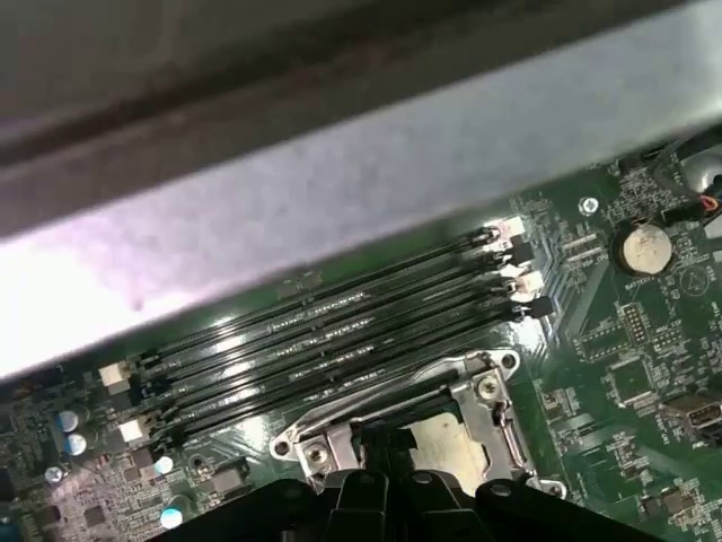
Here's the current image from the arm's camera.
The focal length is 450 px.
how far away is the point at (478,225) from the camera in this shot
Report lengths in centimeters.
18.0 centimeters.

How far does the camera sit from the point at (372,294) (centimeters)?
17.8 centimeters.

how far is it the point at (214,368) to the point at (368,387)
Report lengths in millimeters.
59 millimeters.

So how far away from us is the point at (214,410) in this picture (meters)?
0.168 meters.

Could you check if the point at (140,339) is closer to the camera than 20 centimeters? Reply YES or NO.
YES.

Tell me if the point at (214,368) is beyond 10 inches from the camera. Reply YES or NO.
NO.

